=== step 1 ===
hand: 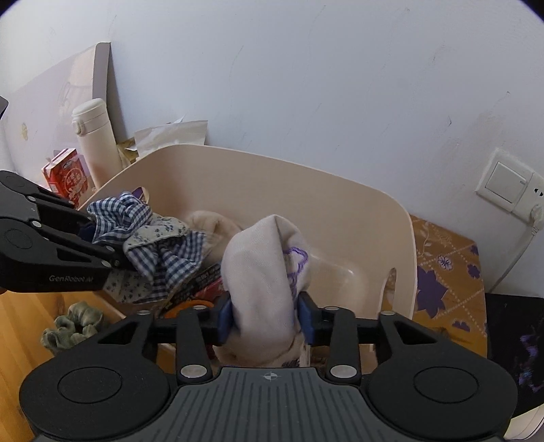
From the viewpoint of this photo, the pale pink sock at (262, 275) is 11.5 centimeters away.
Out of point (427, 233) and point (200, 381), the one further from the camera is point (427, 233).
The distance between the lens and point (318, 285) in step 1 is 28.1 centimeters.
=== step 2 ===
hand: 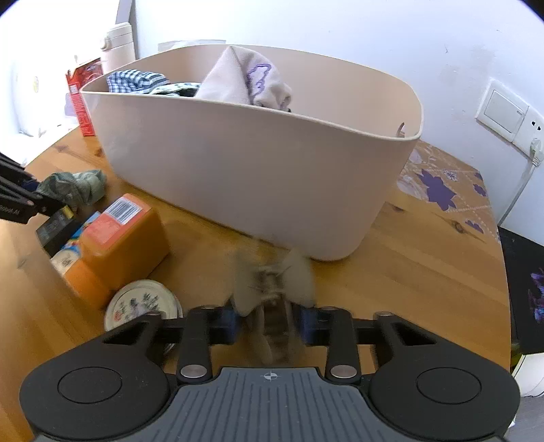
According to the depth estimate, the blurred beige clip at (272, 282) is 11.6 centimeters from the camera.
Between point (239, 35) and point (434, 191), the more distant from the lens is point (239, 35).
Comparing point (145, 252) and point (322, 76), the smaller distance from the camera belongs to point (145, 252).
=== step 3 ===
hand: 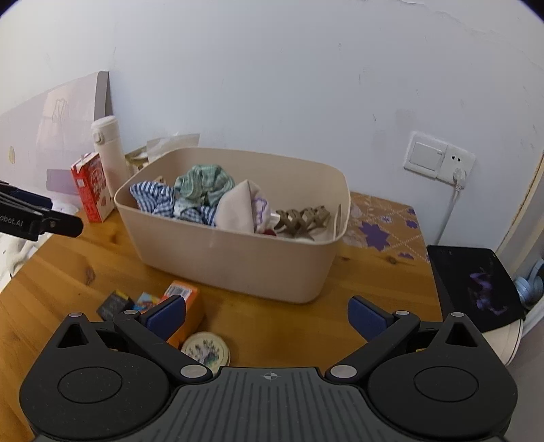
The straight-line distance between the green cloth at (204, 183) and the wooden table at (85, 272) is 24.6 centimeters.
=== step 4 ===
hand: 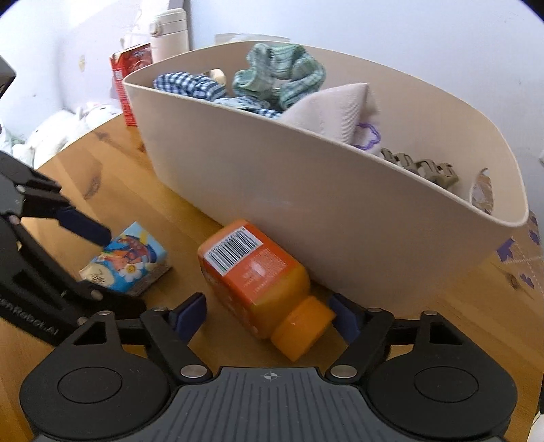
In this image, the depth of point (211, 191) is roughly 16.4 centimeters.
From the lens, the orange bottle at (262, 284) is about 11.9 centimeters away.
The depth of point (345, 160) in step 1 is 38.0 centimeters.
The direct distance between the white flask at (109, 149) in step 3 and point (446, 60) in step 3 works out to 70.7 centimeters.
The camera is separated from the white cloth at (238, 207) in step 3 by 27.7 centimeters.
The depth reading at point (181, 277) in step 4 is 17.7 centimeters.
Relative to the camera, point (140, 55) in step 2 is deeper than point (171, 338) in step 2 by 39.3 centimeters.
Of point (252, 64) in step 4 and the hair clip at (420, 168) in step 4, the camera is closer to point (252, 64) in step 4.
